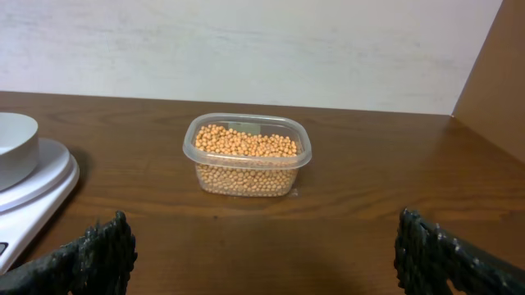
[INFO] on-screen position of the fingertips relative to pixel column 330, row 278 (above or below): above
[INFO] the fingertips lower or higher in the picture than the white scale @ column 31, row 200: lower
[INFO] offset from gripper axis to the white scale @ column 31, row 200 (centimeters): left 24.1 / down 9.6
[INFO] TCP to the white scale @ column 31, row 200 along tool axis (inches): 6.1
